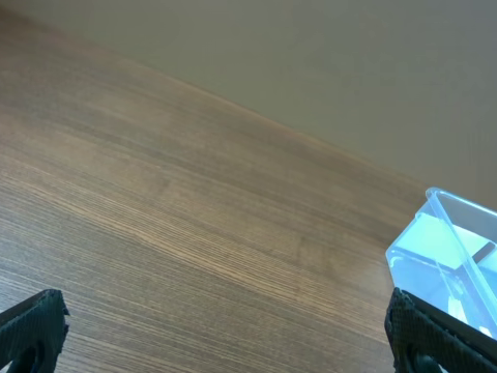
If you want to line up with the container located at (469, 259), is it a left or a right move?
Right
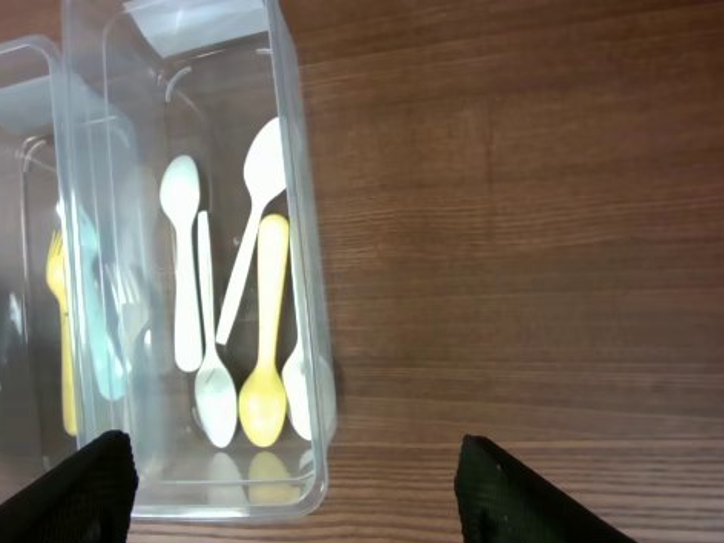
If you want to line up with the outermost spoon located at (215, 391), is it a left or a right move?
Left
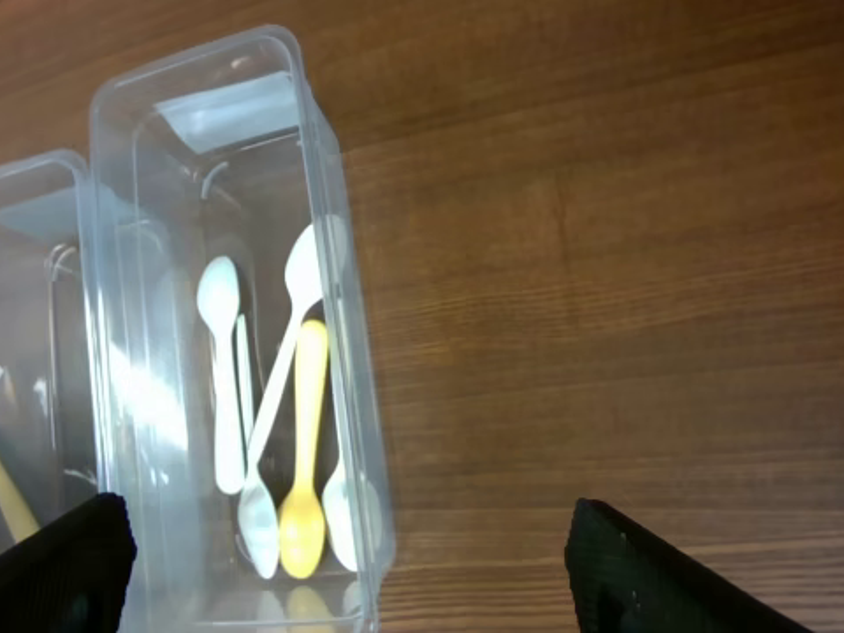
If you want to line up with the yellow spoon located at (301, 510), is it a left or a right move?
Left
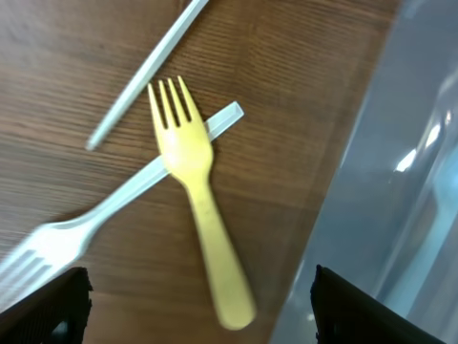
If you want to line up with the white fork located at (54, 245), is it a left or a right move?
Left
